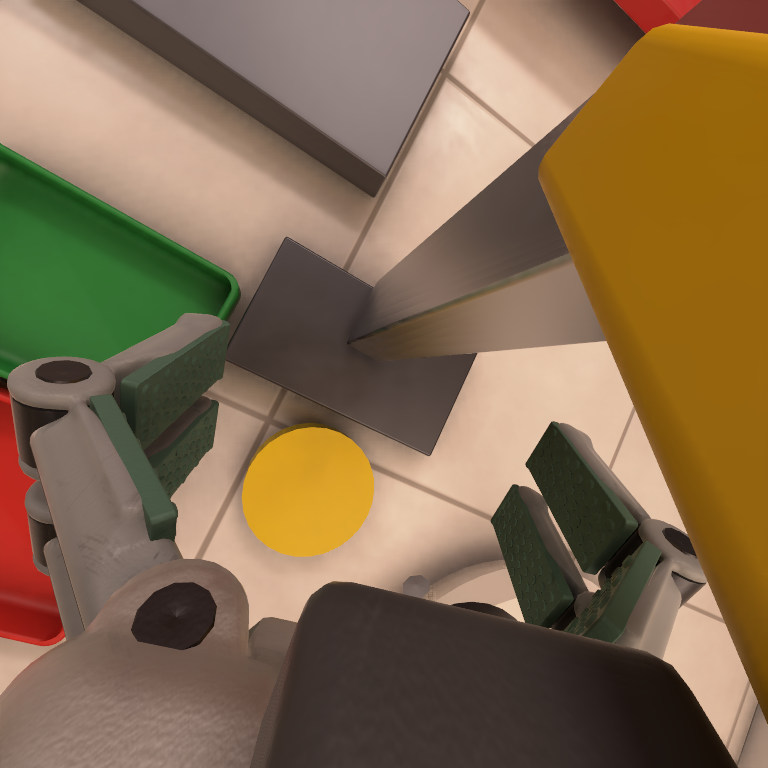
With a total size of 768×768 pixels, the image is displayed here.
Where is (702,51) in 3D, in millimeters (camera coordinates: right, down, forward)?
(36, -37, 42)

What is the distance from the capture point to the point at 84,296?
227mm

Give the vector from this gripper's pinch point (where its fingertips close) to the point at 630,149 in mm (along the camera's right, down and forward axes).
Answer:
(33, -46, -89)

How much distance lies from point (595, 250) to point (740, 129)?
14mm

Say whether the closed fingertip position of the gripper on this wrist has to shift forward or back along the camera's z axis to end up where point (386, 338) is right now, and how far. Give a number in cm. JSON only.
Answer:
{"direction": "forward", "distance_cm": 4.6}

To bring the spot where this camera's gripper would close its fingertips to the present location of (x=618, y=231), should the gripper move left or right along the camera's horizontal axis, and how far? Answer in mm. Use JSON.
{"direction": "right", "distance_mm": 28}

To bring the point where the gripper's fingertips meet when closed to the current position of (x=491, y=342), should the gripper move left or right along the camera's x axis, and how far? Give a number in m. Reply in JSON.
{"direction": "right", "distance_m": 0.037}

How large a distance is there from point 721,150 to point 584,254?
14 mm

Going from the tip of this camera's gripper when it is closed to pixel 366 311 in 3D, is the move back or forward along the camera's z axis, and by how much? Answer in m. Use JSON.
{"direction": "forward", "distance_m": 0.102}

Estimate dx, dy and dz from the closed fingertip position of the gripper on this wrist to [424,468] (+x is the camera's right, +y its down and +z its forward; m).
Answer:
(0.035, 0.050, 0.164)

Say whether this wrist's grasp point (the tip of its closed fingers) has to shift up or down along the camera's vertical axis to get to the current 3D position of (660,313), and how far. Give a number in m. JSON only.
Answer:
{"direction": "up", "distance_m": 0.024}

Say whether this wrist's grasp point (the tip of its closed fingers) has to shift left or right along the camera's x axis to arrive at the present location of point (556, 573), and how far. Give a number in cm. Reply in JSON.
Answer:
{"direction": "right", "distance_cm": 5.3}

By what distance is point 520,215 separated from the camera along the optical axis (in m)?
0.088

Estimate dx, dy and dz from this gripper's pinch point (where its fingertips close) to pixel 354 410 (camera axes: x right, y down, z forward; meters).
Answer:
(-0.018, 0.000, 0.123)

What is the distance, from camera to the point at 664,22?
0.935 feet

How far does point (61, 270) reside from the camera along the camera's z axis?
22.3cm

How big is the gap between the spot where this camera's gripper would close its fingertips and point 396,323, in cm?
4.6

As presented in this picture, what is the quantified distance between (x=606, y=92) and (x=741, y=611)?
7.1cm

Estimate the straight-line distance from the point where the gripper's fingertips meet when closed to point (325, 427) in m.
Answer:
0.128

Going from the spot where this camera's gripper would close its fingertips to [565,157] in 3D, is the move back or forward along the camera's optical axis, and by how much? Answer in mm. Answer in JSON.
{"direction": "back", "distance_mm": 74}
